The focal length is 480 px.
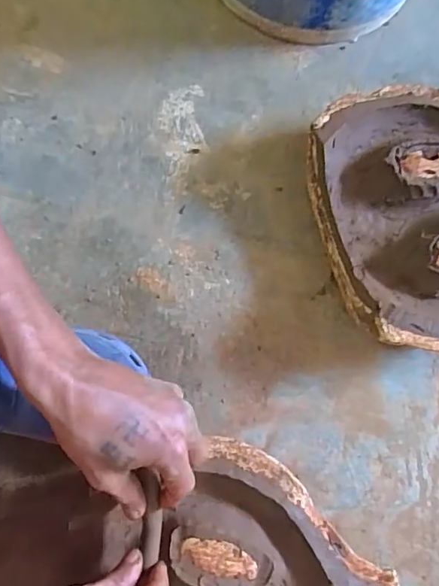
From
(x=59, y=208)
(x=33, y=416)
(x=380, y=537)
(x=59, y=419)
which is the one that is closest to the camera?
(x=59, y=419)

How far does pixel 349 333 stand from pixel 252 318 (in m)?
0.102

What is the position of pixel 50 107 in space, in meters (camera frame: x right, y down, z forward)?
(-0.191, -0.207, 0.555)

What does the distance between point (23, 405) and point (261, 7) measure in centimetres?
48.5

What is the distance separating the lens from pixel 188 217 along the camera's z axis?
52.9 centimetres

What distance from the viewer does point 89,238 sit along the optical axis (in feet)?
1.705

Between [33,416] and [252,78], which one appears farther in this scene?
[252,78]

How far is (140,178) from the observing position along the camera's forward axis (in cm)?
53.8

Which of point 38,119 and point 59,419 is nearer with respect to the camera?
point 59,419

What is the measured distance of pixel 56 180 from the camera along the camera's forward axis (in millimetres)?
535

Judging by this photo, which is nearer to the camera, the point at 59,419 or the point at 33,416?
the point at 59,419

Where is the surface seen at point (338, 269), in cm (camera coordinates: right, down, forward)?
(12.1, -2.2, 49.7)

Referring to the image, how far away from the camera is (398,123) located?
515 millimetres

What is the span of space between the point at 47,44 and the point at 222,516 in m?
0.555

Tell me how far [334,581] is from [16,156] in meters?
0.530

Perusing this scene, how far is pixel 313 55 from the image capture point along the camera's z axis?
22.91 inches

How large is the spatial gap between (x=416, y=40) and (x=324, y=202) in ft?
0.855

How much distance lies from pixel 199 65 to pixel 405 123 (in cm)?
23.9

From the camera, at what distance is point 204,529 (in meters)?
0.398

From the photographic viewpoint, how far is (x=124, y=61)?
58.0cm

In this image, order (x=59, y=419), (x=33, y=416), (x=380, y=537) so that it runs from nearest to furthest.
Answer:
(x=59, y=419) → (x=33, y=416) → (x=380, y=537)

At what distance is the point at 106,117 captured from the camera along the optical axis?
55.3 cm

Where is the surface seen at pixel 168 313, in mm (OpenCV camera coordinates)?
(-54, 23, 503)
